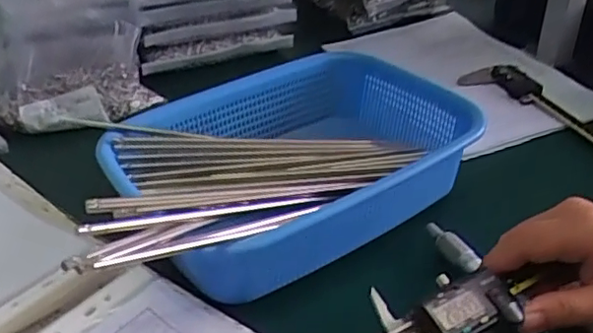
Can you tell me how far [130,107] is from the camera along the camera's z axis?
0.65 metres

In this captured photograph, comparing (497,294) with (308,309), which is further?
(308,309)

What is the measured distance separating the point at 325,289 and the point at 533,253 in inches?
6.50

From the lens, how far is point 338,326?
1.493ft

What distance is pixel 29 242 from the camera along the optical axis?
0.48 meters

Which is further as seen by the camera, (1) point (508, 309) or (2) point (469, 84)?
(2) point (469, 84)

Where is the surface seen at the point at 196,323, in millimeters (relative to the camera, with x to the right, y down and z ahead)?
(-65, 102, 397)

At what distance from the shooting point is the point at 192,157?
0.50m

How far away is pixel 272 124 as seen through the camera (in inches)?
23.38

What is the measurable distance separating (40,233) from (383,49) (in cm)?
47.8

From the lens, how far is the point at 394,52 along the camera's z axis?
77.3 cm

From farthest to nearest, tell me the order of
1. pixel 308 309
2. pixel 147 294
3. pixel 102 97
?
pixel 102 97 > pixel 308 309 > pixel 147 294

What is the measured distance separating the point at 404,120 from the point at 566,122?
0.17 m

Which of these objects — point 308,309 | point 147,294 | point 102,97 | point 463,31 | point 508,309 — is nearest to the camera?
point 508,309

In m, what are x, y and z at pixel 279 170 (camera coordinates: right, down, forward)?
(-0.014, 0.004, 0.515)

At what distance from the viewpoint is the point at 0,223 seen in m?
0.49

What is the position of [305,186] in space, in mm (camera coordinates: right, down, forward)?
(8, 16, 496)

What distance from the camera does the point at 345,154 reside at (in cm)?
54.5

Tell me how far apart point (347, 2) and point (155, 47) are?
0.26 metres

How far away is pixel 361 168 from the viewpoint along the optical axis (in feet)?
1.74

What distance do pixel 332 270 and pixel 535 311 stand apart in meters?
0.17

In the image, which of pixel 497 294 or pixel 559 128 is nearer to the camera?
pixel 497 294

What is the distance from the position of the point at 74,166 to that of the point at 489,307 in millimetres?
456
